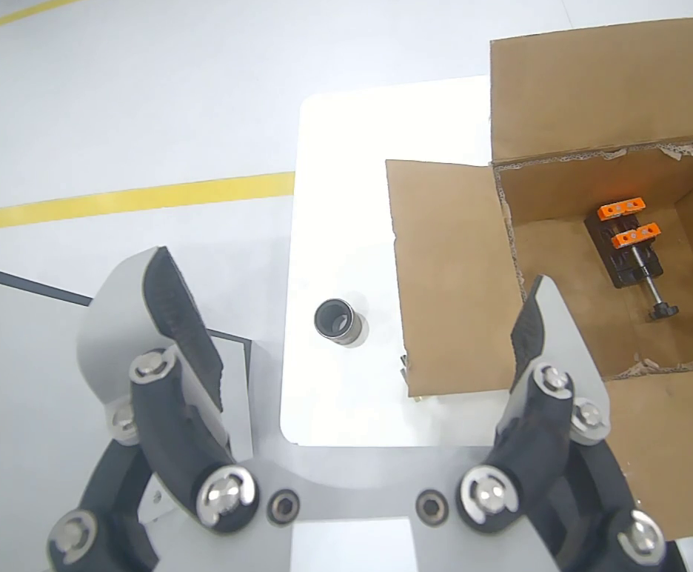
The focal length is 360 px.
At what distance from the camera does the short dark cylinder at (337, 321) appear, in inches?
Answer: 17.9
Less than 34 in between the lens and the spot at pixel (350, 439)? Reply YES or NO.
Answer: YES
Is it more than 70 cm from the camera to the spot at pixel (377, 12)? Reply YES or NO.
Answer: YES
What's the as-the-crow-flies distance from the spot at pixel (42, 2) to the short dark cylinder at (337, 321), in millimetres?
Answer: 3006
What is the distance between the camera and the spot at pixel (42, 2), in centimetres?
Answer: 197.8
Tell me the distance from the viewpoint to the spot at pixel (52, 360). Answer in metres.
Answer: 0.491
